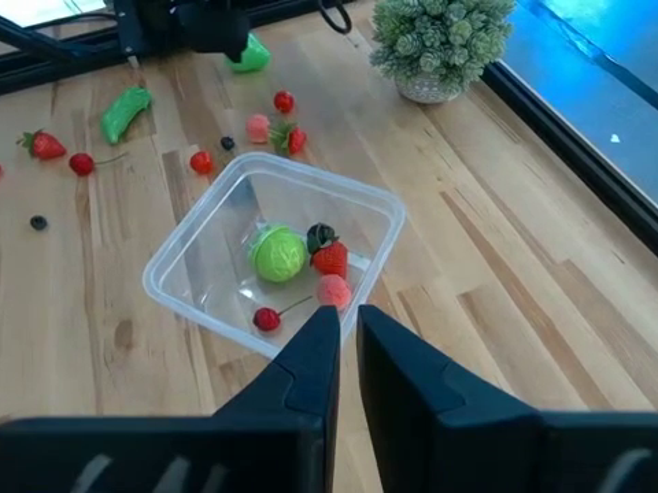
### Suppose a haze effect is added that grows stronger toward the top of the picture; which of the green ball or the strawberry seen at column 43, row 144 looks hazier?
The strawberry

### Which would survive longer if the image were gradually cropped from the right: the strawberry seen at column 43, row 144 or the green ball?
The strawberry

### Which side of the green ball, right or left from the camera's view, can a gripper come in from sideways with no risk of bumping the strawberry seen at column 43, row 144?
Right

